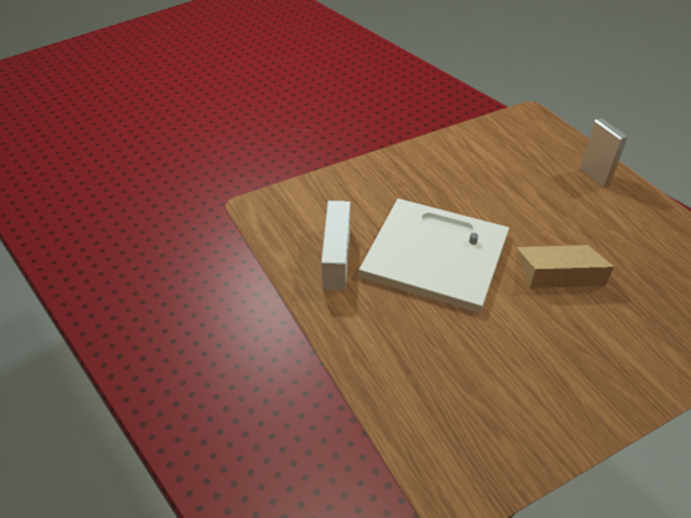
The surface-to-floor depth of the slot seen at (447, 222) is 0.5 cm.
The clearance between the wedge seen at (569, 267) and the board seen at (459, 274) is 1.1 cm.
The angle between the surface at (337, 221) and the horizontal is 0 degrees.
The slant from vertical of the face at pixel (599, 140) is 0 degrees.
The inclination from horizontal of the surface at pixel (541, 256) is 25 degrees.
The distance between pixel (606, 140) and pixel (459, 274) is 21.5 cm.
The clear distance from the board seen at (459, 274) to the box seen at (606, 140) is 13.0 cm.
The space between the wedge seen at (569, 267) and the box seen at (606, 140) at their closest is 9.1 cm.
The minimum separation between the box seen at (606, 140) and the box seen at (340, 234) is 25.8 cm.
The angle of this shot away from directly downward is 45 degrees.
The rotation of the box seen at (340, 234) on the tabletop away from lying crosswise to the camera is 87 degrees.
